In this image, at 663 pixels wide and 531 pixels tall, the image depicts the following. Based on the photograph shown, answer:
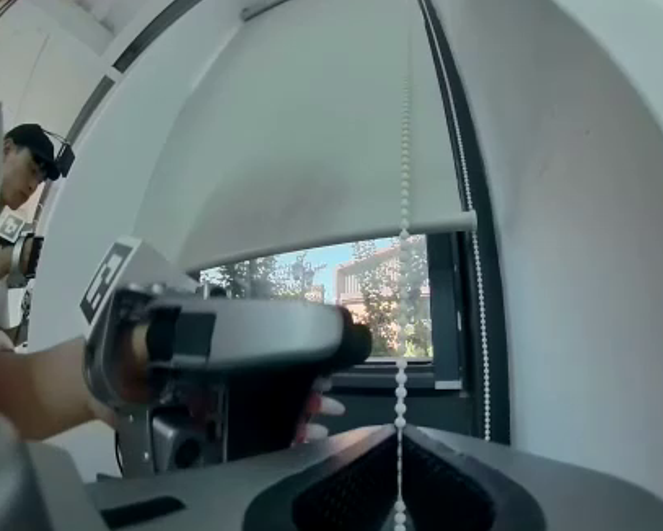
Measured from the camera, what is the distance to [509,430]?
16.7cm

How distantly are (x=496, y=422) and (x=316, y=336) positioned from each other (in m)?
0.221

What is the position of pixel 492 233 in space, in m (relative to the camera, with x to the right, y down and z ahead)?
(0.175, -0.042, 0.236)

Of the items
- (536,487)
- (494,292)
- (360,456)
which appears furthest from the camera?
(494,292)

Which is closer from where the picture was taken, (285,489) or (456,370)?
(285,489)

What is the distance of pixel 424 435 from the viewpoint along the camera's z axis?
0.258ft

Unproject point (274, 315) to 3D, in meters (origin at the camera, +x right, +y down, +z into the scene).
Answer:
(-0.024, 0.020, 0.104)

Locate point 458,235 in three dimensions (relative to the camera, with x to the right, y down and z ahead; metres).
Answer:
(0.161, -0.044, 0.292)

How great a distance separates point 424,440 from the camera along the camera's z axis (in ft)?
0.245

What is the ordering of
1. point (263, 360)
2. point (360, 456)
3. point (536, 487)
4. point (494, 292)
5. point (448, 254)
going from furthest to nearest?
1. point (448, 254)
2. point (494, 292)
3. point (263, 360)
4. point (360, 456)
5. point (536, 487)

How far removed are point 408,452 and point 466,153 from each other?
0.334 metres

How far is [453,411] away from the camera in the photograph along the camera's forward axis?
23.7 centimetres

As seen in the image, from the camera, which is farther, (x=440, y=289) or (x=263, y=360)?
(x=440, y=289)

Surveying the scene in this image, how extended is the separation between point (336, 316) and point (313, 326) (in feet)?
0.034

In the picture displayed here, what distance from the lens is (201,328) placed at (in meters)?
0.105

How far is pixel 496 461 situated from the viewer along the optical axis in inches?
1.99

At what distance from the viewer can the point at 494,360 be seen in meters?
0.196

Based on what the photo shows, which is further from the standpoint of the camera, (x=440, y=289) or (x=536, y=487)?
(x=440, y=289)

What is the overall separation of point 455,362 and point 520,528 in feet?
0.815

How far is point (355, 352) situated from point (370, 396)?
228 mm

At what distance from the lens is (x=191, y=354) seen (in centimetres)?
10.1

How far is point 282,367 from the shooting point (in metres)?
0.102

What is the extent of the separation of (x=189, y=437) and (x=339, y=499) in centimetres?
9.7
